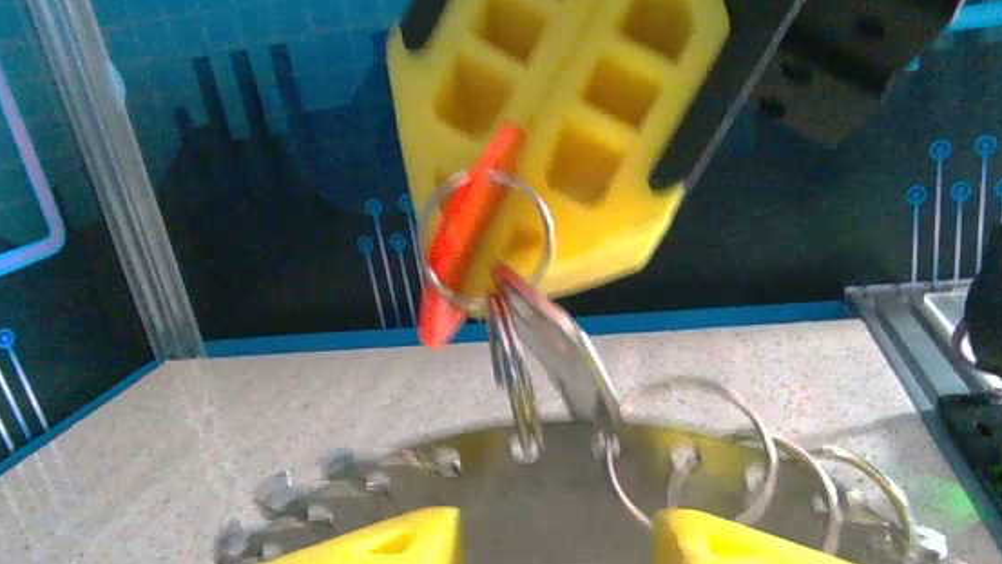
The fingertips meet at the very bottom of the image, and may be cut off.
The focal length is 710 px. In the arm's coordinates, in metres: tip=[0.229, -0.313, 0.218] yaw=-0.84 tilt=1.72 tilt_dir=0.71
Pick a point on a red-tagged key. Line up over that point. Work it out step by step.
Red-tagged key: at (468, 211)
Going straight down, the gripper lands at: (559, 560)
Gap right in the image: about -0.007 m
Gap up in the image: about 0.022 m
Image right, in the arm's axes = (cos(yaw), sin(yaw)) = (cos(-0.84), sin(-0.84)) = (0.667, -0.745)
Image up, in the arm's axes = (-sin(yaw), cos(yaw)) = (0.745, 0.667)
Move = gap right * image right + gap up * image up = -0.007 * (0.667, -0.745) + 0.022 * (0.745, 0.667) = (0.012, 0.020) m
New position = tip + move = (0.229, -0.313) + (0.012, 0.020) = (0.241, -0.293) m
Length of the move = sqrt(0.012^2 + 0.020^2) = 0.023 m
Lined up before moving (within 0.02 m)? 0.023 >= 0.02, so no
